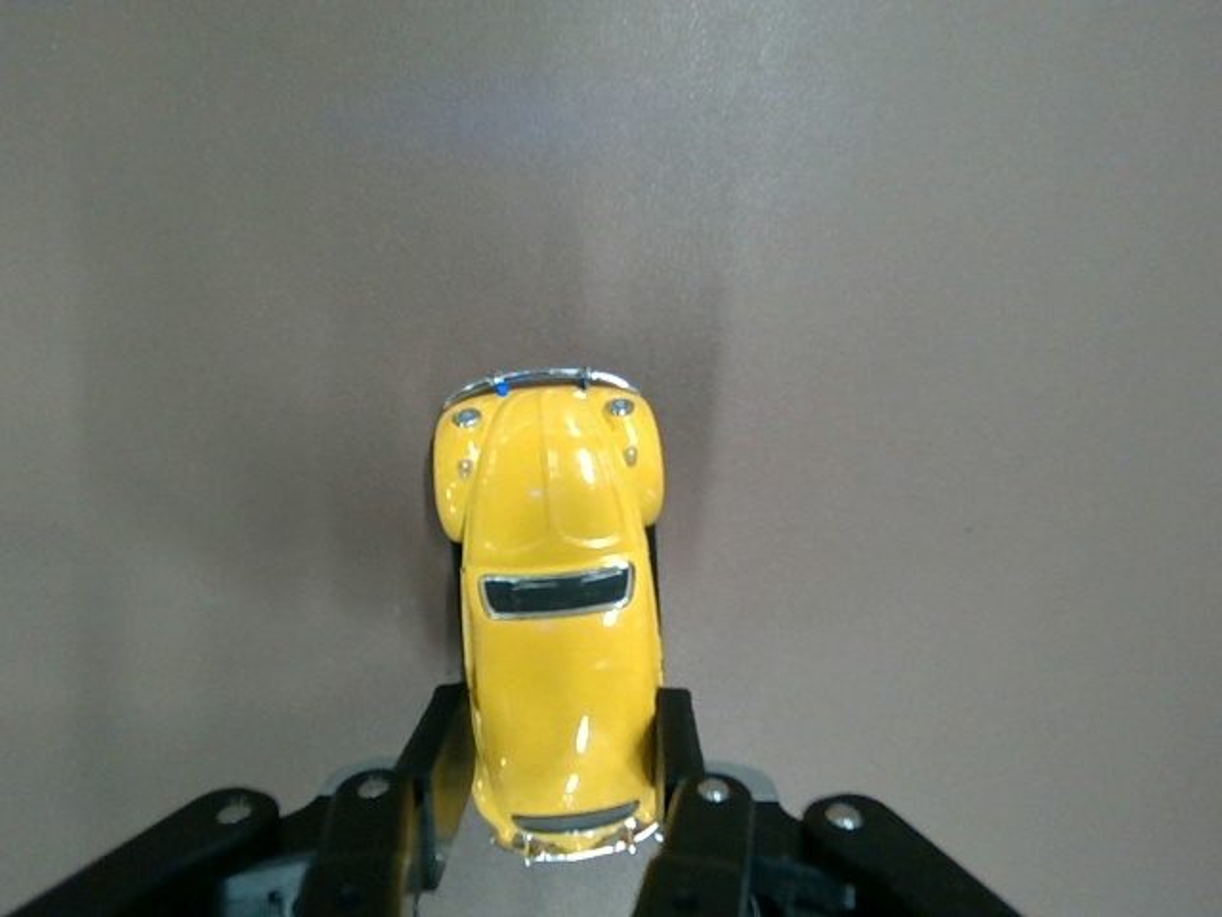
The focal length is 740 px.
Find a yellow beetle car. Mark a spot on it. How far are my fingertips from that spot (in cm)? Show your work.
Where the fingertips would meet: at (567, 730), depth ≈ 16.4 cm
Yellow beetle car: at (545, 453), depth ≈ 13.9 cm
Forward = object depth − fingertip depth = 13.9 − 16.4 = -2.5 cm
Right of the fingertips ≈ -0.2 cm
Down from the fingertips ≈ -6.1 cm
Distance = √(forward² + right² + down²) = √((-2.5)² + (-0.2)² + (-6.1)²) = 6.6 cm
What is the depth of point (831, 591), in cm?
18.0
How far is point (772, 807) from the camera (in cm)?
12.1
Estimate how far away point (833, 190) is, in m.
0.17
